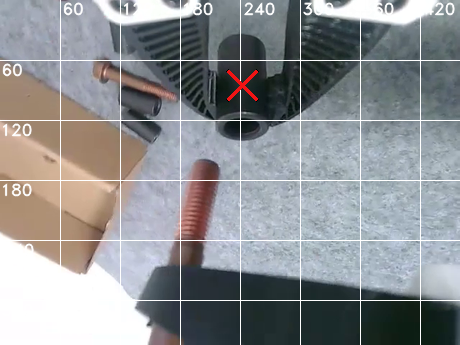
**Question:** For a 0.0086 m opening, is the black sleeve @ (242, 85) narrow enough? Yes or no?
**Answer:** no

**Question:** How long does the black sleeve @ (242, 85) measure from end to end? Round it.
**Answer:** It's 0.04 m long.

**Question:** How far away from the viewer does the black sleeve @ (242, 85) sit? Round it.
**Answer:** Somewhere near 0.12 m.

